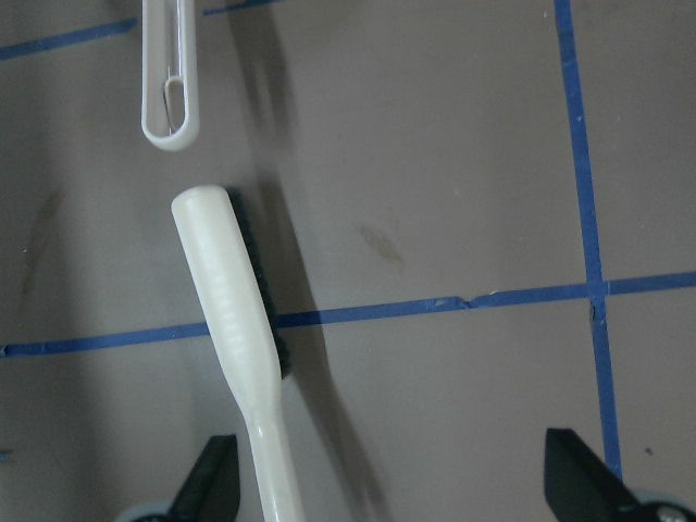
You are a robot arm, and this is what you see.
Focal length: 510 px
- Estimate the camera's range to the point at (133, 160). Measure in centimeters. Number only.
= 37.8
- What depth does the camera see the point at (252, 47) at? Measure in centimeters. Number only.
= 36.1
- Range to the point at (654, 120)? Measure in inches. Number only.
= 12.7
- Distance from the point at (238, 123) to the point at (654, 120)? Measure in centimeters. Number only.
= 27.8
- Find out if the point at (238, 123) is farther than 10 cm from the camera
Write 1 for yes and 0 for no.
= 1
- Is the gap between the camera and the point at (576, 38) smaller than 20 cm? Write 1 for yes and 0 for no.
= 0
